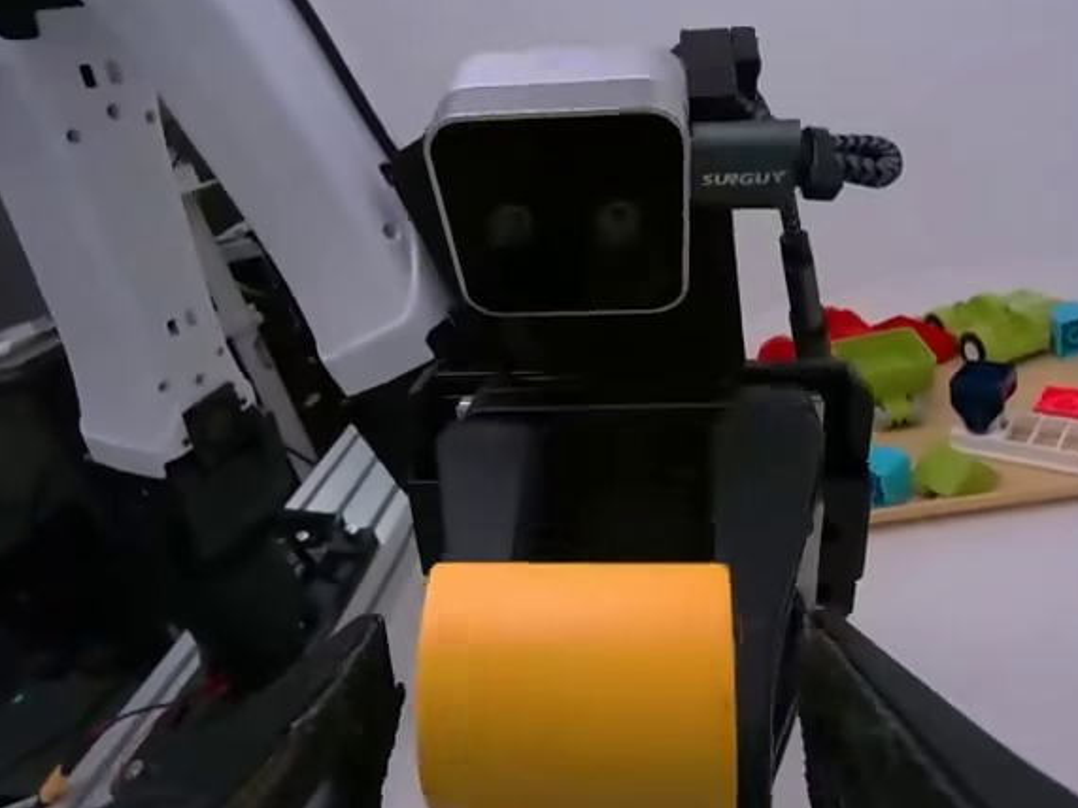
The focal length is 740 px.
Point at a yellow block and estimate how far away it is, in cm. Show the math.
Location: (578, 682)
Opposite edges: (416, 694), (733, 694)
Apparent size = 733 - 416 = 317 px
Physical size: about 3.1 cm
Distance = focal length * physical size / apparent size = 740 * 3.1 / 317 = 7.2 cm
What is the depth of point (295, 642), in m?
0.419
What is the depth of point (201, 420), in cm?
34.0
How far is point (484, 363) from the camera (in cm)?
16.8
